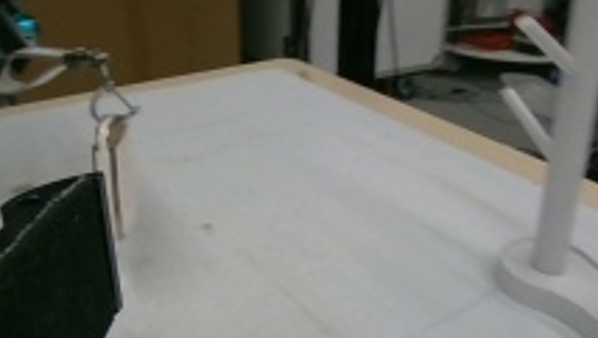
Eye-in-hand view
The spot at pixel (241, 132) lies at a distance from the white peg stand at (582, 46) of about 0.35 metres.
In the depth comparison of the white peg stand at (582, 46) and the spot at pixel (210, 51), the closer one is the white peg stand at (582, 46).
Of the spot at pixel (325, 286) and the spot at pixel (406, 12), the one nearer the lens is the spot at pixel (325, 286).
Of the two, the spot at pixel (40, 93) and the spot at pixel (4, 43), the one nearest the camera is the spot at pixel (4, 43).
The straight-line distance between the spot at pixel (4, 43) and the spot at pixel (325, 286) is 0.24 metres.
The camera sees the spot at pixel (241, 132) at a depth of 0.58 metres.
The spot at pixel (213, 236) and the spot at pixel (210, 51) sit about 1.91 metres from each other.
